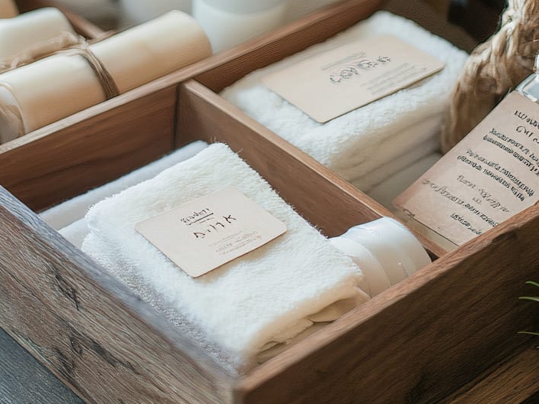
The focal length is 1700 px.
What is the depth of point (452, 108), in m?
0.888
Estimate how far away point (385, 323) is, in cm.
75.3
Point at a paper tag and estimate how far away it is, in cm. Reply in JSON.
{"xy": [351, 76], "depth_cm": 90.5}
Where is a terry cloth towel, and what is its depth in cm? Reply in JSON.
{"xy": [238, 285], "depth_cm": 76.9}
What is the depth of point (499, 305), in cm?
80.9
